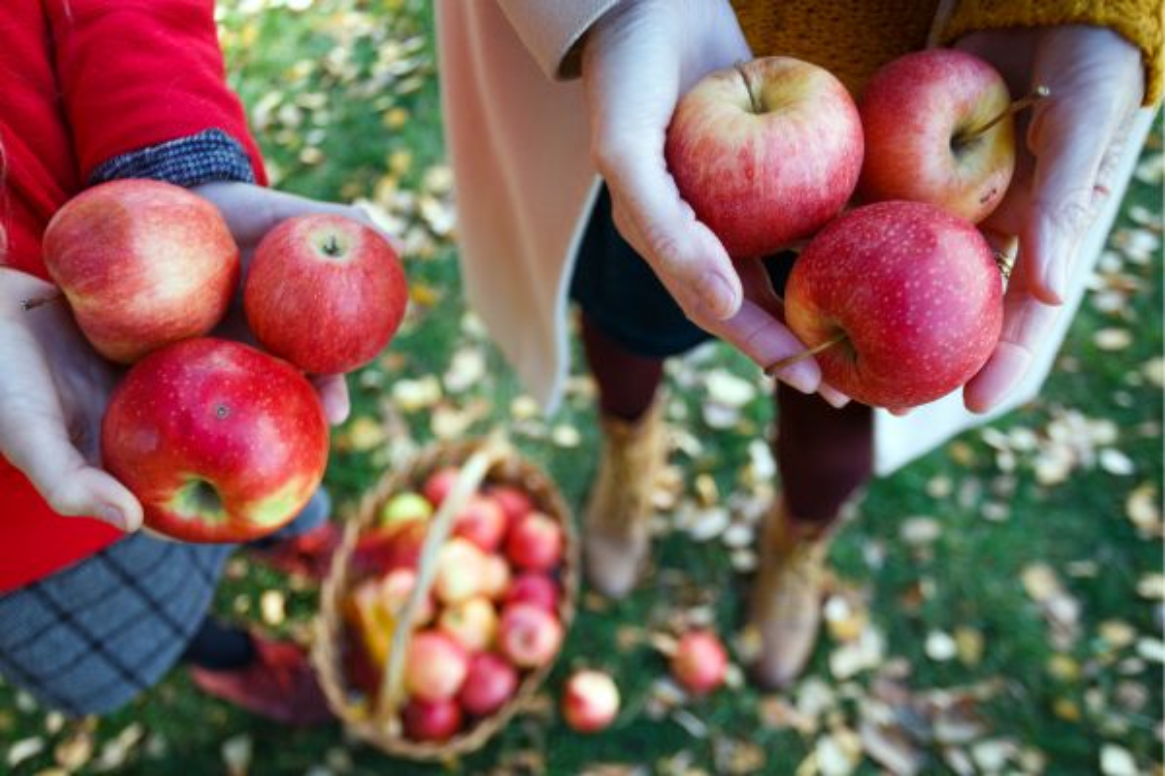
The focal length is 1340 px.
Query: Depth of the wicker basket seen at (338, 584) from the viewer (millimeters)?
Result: 1443mm
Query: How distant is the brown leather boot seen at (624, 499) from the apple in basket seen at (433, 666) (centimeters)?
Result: 31.6cm
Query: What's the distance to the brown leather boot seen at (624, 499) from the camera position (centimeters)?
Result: 158.0cm
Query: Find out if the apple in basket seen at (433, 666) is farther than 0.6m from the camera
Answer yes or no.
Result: yes
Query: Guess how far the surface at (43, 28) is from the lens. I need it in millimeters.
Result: 1015mm
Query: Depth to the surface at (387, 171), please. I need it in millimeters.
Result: 2057mm
